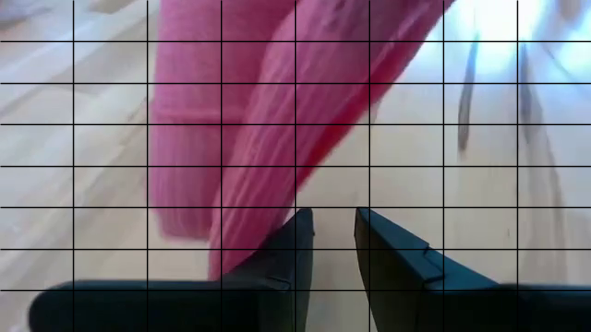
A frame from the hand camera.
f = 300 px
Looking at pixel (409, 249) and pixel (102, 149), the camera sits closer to pixel (409, 249).
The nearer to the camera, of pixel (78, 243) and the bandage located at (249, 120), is the bandage located at (249, 120).
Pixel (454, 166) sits 14.5 centimeters from the camera.
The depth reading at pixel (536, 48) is 20.9 centimeters.
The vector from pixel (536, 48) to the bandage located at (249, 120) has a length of 23.9 centimeters.
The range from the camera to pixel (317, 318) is 10.5 centimeters.
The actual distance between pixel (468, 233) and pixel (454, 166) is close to 3.6 centimeters.
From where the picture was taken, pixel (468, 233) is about 12.2 centimeters away.
